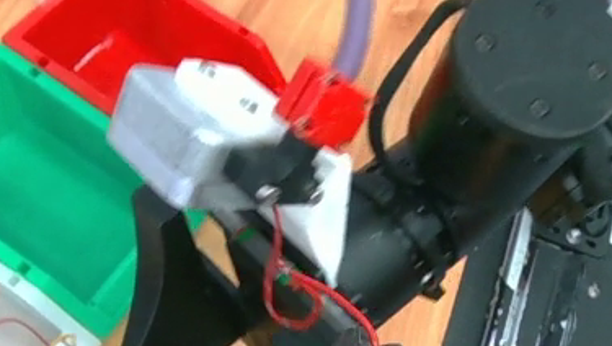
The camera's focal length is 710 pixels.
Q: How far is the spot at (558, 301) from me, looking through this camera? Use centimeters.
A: Looks like 57.8 cm.
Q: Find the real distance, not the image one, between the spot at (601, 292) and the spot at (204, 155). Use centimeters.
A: They're about 49.9 cm apart.
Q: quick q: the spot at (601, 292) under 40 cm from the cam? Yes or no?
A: No
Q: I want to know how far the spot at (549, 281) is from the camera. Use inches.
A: It's about 23.1 in away.
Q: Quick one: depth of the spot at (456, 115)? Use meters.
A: Approximately 0.224 m.
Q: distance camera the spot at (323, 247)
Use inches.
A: That's 9.0 in.
